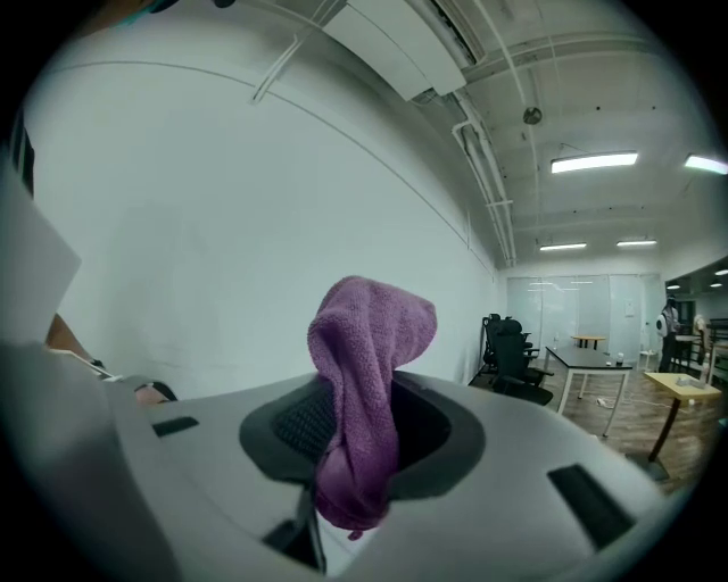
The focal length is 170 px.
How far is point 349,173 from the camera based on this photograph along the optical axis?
79.5cm

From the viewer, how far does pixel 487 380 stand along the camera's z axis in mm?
2521

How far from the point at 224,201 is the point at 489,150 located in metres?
2.121

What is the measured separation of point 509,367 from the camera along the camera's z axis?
4.708ft

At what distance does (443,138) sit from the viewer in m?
1.642

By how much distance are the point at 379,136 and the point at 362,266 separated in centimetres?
101.8

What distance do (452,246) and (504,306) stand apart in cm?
400.7

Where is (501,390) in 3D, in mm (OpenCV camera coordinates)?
(1375, 1014, 1284)

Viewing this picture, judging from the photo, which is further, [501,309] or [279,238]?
[501,309]

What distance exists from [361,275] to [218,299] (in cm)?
59.0

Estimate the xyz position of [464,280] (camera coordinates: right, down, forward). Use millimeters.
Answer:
(1297, -109, 2001)

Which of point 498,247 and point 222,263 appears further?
point 498,247

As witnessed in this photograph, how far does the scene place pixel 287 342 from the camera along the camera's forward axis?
1.906 feet

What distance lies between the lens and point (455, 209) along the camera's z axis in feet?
6.377

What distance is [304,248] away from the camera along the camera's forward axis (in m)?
0.638

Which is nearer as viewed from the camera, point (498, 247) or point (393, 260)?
point (393, 260)

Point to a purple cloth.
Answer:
(371, 341)

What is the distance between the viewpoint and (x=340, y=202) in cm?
75.7
